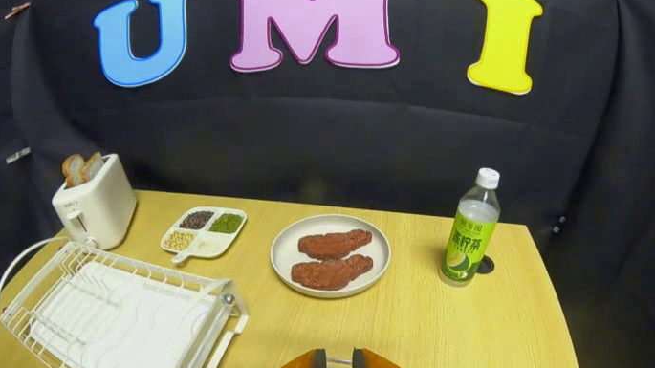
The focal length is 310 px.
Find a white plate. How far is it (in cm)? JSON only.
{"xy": [323, 223], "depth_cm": 58.3}
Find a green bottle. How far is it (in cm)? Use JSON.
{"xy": [476, 216], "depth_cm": 38.9}
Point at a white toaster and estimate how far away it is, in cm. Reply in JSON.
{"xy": [94, 206], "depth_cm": 46.4}
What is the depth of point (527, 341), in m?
0.367
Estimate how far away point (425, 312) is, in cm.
42.9
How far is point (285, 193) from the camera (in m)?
0.759
